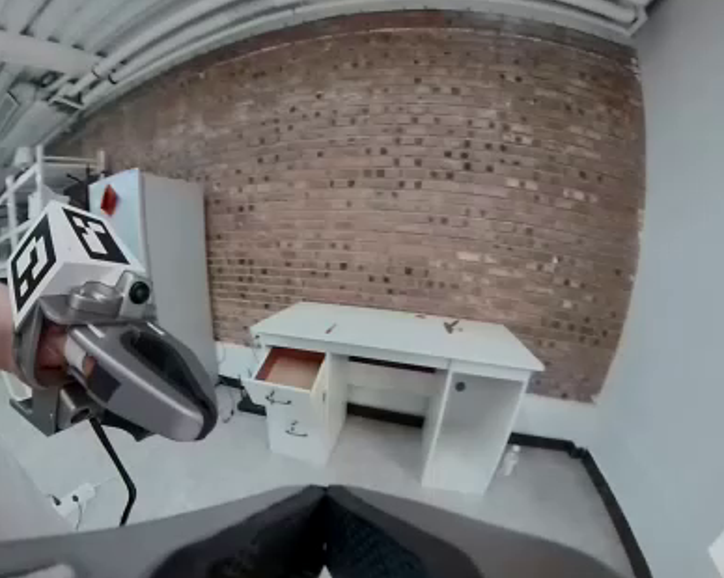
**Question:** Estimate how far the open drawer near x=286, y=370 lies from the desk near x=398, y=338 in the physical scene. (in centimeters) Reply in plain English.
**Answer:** The distance from the desk near x=398, y=338 to the open drawer near x=286, y=370 is 55.8 centimeters.

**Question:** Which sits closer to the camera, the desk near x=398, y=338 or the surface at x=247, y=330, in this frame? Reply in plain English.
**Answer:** The desk near x=398, y=338 and the surface at x=247, y=330 differ in depth, and the closer of them is the desk near x=398, y=338.

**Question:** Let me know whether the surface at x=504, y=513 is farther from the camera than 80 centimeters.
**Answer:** Yep.

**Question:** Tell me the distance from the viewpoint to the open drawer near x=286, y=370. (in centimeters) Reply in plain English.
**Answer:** Along the camera's viewing axis, the open drawer near x=286, y=370 is 127.5 centimeters out.

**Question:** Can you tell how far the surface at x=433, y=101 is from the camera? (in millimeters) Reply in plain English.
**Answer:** The camera is separated from the surface at x=433, y=101 by 1466 millimeters.

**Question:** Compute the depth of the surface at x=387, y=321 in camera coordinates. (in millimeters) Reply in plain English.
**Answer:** From the lens, the surface at x=387, y=321 is about 1427 millimeters away.

